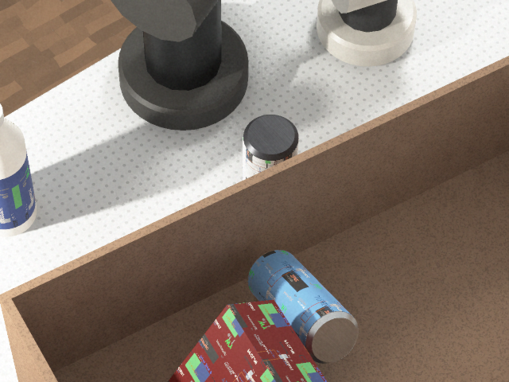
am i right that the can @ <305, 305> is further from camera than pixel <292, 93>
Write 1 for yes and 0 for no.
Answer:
0
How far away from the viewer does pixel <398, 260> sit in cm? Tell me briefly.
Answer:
About 173 centimeters from the camera.
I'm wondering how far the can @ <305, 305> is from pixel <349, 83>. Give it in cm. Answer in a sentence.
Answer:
The distance is about 37 centimeters.
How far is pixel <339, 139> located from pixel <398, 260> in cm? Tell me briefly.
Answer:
18 centimeters
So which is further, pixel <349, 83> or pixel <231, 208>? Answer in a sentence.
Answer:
The more distant is pixel <349, 83>.
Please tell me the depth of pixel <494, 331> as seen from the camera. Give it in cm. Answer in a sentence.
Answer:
It's 169 centimeters away.
